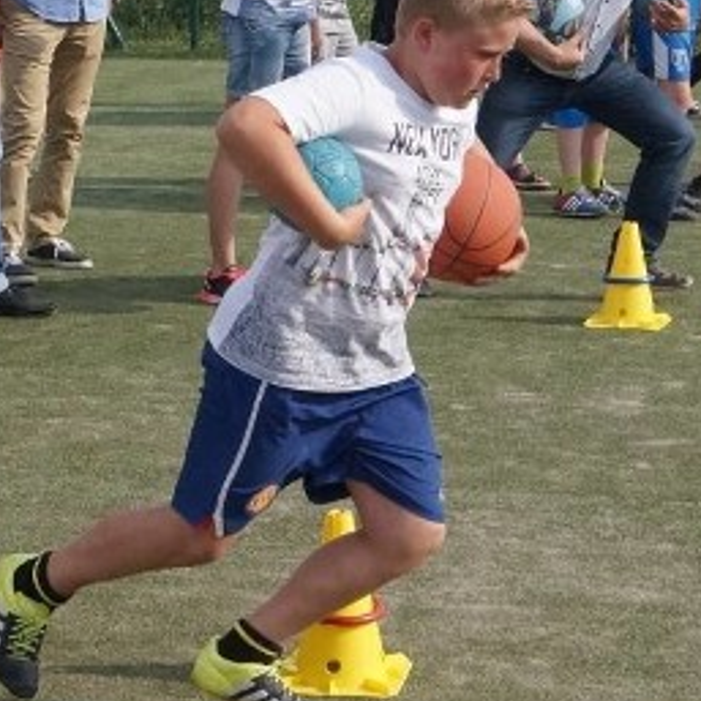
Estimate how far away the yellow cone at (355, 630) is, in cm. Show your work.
Opposite edges: (352, 509), (305, 695)
Physical span ≈ 40.6 cm
Apparent span = sqrt((352 - 305)^2 + (695 - 509)^2) = 192 px
Focal length ≈ 2520 px
Distance from the camera = focal length * physical span / apparent span = 2520 * 40.6 / 192 = 532.9 cm
